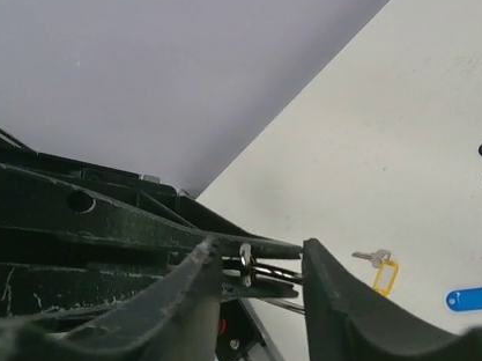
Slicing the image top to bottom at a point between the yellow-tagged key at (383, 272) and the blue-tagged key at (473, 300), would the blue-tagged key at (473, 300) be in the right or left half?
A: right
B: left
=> A
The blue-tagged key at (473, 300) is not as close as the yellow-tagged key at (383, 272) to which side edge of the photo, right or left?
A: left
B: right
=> A
